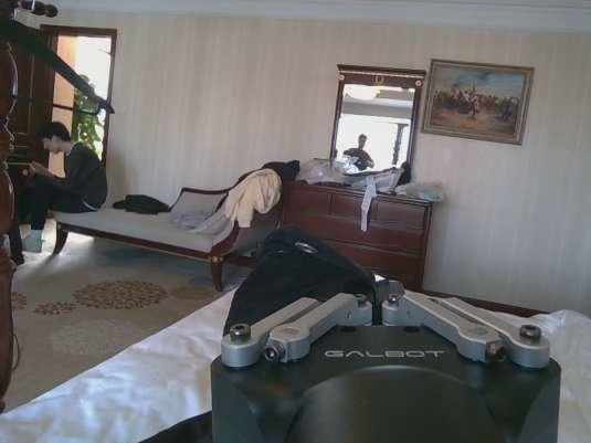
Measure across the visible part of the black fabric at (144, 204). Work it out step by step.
Real size ≈ 46.4 cm
Endpoints: (114, 204), (165, 204)
Size in pixels = 165 − 114 = 51 px
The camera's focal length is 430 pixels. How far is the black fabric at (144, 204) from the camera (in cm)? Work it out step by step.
Distance from the camera = focal length × real size ÷ size in pixels = 430 × 46.4 ÷ 51 = 391.2 cm
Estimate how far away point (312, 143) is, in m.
3.901
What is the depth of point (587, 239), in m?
3.393
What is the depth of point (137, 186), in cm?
436.0
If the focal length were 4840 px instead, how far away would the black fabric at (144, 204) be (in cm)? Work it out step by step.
Distance from the camera = focal length × real size ÷ size in pixels = 4840 × 46.4 ÷ 51 = 4403.5 cm
